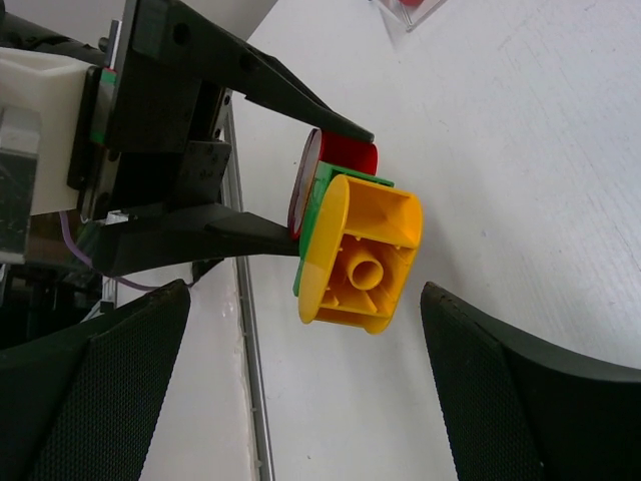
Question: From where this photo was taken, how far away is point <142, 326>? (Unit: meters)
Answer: Around 0.11 meters.

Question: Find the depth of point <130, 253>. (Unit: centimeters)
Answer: Approximately 17 centimeters.

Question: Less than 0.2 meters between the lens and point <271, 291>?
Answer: no

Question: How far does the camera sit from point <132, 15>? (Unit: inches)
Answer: Around 5 inches.

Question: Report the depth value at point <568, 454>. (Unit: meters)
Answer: 0.06 meters.

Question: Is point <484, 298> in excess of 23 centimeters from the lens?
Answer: yes

